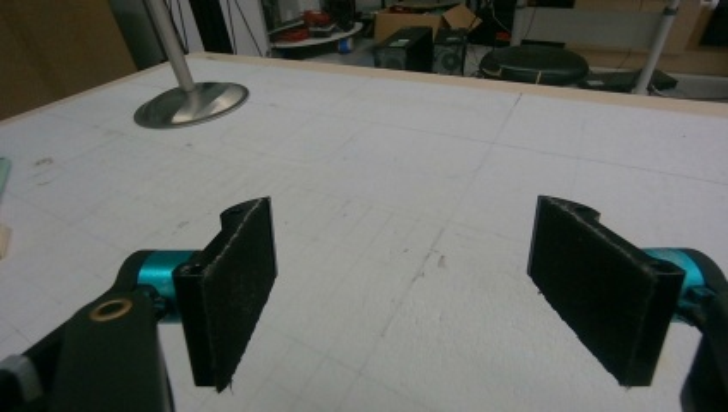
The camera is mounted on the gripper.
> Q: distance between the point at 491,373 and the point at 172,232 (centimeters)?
24.0 centimeters
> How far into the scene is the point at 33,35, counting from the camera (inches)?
57.0 inches
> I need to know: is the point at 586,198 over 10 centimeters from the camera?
yep
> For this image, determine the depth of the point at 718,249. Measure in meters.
0.227 meters
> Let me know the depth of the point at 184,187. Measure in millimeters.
333 millimeters
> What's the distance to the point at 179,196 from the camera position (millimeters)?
322 millimeters
